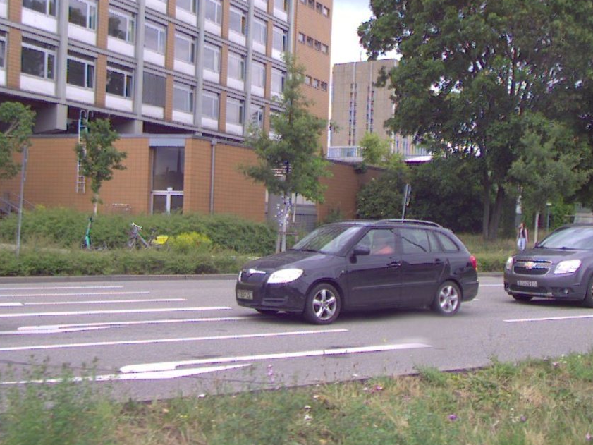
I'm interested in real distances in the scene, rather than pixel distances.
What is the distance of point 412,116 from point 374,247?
36970 mm

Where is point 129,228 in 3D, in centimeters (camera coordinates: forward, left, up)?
(2394, 589, -21)

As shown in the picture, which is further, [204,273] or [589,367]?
[204,273]

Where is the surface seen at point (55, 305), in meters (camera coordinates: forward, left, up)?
(10.30, 3.68, -1.21)

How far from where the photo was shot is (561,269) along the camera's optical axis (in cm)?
1346

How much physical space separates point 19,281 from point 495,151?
96.1ft

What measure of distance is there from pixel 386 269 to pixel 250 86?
5094 cm

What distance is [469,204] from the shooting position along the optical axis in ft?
164

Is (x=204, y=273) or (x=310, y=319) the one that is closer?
(x=310, y=319)

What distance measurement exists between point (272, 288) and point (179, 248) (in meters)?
9.25

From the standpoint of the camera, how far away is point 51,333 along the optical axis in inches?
303

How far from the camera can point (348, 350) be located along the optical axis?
7238 mm

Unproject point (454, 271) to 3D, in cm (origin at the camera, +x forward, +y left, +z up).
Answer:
(1138, -251, -75)

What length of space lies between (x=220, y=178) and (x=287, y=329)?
27.1 m

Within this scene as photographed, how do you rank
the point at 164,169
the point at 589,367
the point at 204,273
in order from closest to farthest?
the point at 589,367 < the point at 204,273 < the point at 164,169

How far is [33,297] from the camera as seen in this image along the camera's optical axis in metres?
11.3

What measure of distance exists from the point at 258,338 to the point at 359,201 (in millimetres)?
39407

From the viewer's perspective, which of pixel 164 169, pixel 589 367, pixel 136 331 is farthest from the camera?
pixel 164 169

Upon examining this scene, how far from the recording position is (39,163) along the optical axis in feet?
120

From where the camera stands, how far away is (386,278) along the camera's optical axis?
1051 centimetres

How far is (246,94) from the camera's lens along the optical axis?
192 ft

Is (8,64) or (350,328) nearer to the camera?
(350,328)

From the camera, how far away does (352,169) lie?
47373mm
